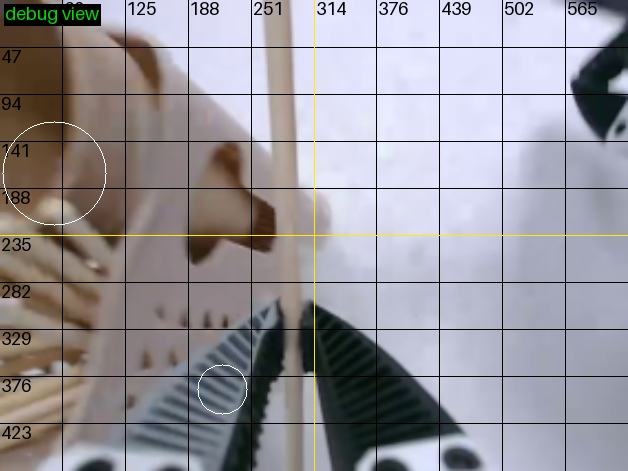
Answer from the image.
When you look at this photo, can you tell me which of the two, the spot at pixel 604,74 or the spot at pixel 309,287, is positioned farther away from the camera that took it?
The spot at pixel 309,287, it's more distant.

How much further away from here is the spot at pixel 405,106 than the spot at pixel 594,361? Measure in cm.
4.1 centimetres.

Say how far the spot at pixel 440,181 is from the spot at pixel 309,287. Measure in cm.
Straight line: 9.7 centimetres.

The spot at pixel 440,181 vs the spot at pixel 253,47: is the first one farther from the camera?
nope

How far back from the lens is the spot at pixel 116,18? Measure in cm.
Looks like 33.0 centimetres.

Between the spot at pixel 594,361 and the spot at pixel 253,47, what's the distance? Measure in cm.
Roughly 26.4 centimetres in a straight line.

